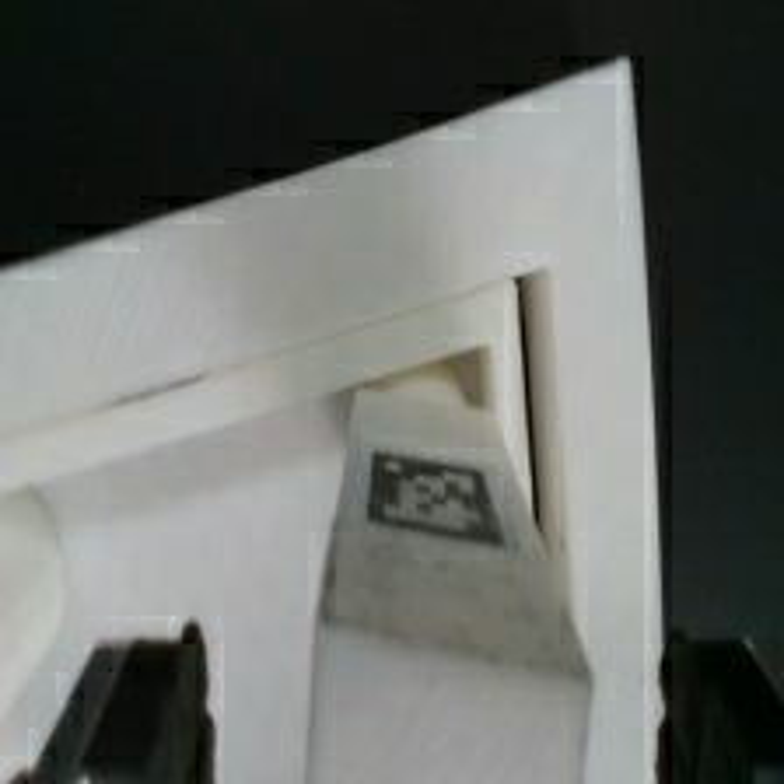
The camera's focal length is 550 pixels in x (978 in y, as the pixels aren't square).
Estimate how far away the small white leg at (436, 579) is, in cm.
7.8
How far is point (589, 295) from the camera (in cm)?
12.1
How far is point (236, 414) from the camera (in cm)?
12.5
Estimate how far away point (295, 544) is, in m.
0.154
